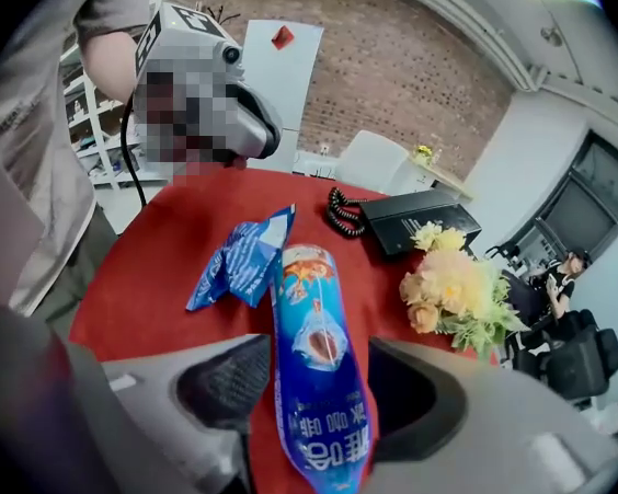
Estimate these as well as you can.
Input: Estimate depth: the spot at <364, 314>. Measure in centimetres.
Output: 17.7 centimetres
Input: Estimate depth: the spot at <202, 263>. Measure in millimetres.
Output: 181 millimetres
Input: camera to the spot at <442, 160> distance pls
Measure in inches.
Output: 72.9 inches
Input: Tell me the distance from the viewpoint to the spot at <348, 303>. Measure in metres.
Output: 0.183 metres
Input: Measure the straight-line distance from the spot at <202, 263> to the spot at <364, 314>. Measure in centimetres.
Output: 20.2 centimetres
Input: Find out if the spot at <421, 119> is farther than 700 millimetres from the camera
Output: Yep
